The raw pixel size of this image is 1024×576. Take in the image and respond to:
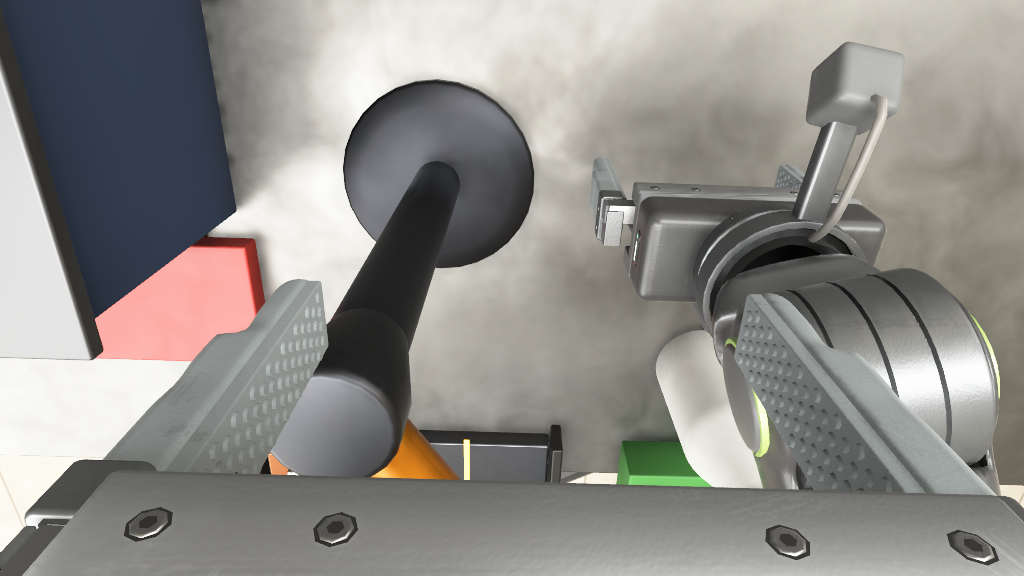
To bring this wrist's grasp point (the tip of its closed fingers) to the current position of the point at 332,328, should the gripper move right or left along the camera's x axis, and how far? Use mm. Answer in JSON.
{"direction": "left", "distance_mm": 64}

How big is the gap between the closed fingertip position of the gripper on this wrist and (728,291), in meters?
0.116

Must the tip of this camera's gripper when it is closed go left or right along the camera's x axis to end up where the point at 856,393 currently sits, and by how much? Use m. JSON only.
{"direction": "right", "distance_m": 0.060}

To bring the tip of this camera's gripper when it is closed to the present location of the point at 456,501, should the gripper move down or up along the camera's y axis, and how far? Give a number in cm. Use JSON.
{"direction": "down", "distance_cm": 1.7}

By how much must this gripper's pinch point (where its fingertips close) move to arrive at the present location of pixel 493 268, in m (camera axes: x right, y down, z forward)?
(-0.020, -0.023, 0.306)

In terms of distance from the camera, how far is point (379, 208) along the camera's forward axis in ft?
1.428

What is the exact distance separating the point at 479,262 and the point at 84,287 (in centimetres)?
25.5

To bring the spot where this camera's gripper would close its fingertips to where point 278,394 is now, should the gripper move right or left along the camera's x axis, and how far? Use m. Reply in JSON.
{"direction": "left", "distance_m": 0.056}

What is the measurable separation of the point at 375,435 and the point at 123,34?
27.1 cm

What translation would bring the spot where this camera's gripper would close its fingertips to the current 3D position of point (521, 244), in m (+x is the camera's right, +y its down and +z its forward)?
(0.002, -0.041, 0.297)

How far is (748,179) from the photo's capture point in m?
0.437

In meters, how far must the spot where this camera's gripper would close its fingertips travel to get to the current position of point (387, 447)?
0.063

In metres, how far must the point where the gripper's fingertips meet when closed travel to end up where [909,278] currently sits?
0.127

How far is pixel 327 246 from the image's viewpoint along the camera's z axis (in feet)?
1.520

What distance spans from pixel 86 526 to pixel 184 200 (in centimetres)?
35.7

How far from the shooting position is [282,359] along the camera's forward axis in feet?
0.436

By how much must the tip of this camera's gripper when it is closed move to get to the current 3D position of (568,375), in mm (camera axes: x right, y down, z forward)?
(42, 65, 347)

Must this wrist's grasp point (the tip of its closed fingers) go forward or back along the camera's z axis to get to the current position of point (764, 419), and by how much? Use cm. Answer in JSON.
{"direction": "forward", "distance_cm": 3.2}

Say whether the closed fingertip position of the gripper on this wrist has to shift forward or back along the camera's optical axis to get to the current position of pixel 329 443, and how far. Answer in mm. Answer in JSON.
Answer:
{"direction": "forward", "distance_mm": 22}

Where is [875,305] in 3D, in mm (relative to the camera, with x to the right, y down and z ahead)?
(113, 5, 190)
